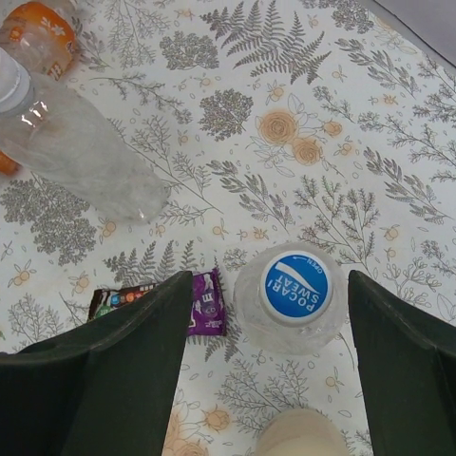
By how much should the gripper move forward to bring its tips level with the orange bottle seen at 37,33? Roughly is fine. 303 millimetres
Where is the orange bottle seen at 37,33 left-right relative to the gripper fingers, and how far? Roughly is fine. 233 millimetres left
